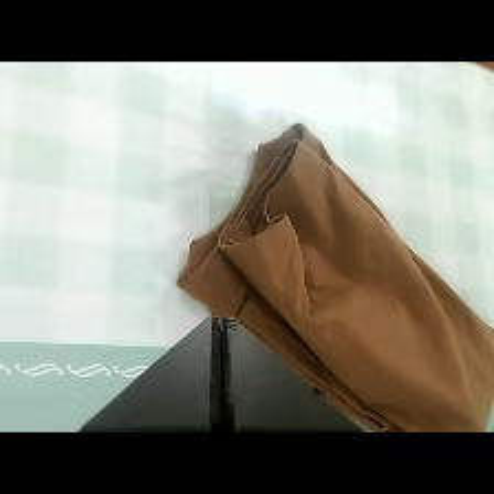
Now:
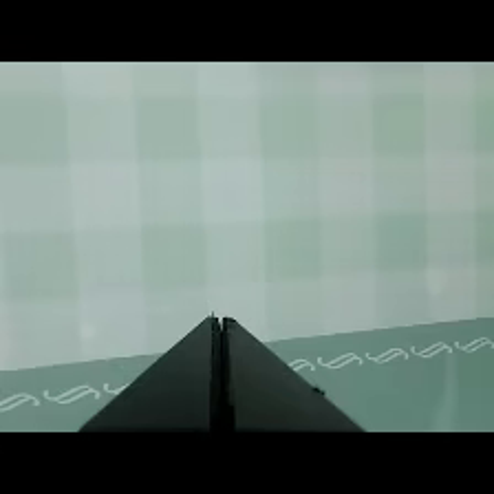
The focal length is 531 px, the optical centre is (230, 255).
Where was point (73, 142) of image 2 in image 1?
[70, 171]
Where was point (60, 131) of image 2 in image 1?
[62, 162]
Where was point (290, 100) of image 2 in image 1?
[228, 173]
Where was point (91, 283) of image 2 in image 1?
[67, 278]
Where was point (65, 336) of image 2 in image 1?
[39, 318]
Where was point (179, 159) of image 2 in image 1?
[147, 199]
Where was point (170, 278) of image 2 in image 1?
[130, 285]
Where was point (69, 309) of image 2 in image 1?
[46, 296]
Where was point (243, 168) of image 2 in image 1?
[192, 214]
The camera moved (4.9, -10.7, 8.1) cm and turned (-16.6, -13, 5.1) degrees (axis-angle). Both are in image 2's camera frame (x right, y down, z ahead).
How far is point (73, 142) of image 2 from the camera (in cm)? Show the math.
Same point in image 1: (70, 171)
Lens distortion: small
With the camera's turn undone = (70, 171) rotated by (16.6, 13, -5.1) degrees = (173, 19)
Shift in y = 19 − 142 = -123 px
Pixels from centre = 19 − 255 = -236 px
Depth = (focal length × move down − pixels from centre × move ahead) / shift = (531 × (-10.7) − (-236) × 8.1) / (-123) = (-5681.7 − (-1911.6)) / (-123) = -3770.1 / (-123) = 30.7 cm
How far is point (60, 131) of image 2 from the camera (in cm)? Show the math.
Same point in image 1: (62, 162)
Lens distortion: small
With the camera's turn undone = (62, 162) rotated by (16.6, 13, -5.1) degrees = (164, 10)
Shift in y = 10 − 131 = -121 px
Pixels from centre = 10 − 255 = -245 px
Depth = (focal length × move down − pixels from centre × move ahead) / shift = (531 × (-10.7) − (-245) × 8.1) / (-121) = (-5681.7 − (-1984.5)) / (-121) = -3697.2 / (-121) = 30.6 cm
